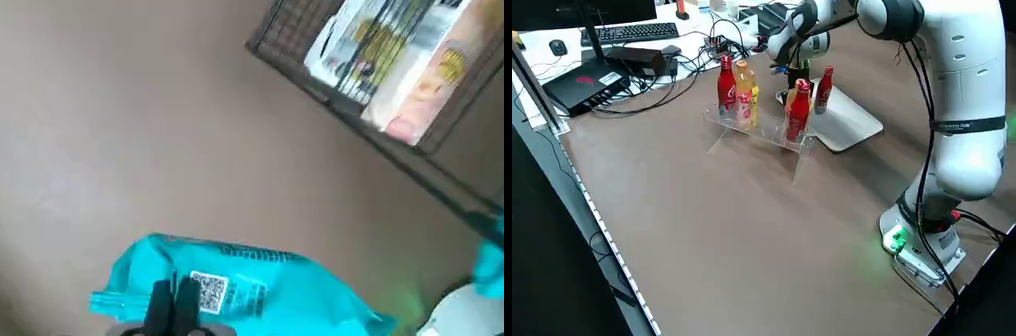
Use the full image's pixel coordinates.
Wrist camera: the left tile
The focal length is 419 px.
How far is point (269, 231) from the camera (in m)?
0.612
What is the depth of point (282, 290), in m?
0.163
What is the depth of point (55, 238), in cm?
62.3
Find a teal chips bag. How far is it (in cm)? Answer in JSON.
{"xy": [265, 290], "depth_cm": 16.3}
